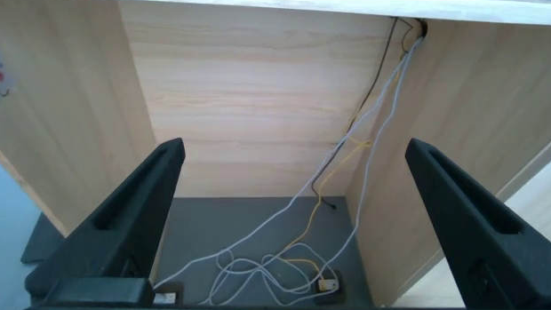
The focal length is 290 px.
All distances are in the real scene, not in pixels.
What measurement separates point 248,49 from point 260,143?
0.327 m

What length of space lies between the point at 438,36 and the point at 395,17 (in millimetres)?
117

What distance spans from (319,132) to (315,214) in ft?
1.136

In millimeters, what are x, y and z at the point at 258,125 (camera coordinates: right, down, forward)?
(-57, -90, 952)

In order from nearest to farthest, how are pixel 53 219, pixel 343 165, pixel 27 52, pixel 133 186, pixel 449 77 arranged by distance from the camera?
1. pixel 133 186
2. pixel 27 52
3. pixel 53 219
4. pixel 449 77
5. pixel 343 165

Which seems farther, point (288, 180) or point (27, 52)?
point (288, 180)

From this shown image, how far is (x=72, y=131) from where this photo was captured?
51.2 centimetres

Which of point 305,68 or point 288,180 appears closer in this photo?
point 305,68

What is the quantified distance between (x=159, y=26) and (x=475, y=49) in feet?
2.241

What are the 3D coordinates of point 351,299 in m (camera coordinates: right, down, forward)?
(0.248, 0.477, 0.984)

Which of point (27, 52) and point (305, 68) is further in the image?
point (305, 68)

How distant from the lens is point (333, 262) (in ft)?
3.444

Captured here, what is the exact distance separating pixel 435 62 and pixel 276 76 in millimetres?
389

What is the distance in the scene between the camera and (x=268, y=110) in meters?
0.915

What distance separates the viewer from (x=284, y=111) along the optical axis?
3.025 feet

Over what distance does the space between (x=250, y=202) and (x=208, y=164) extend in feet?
0.760

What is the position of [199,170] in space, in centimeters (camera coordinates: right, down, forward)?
(-27.3, 5.7, 107.4)

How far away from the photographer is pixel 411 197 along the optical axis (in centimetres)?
78.3

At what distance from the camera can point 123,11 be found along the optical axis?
0.696 m

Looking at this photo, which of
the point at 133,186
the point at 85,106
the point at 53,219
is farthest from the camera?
the point at 85,106

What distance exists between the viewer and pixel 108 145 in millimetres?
633

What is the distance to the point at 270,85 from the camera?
2.804 feet

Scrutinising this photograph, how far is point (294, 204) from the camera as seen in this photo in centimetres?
117.9
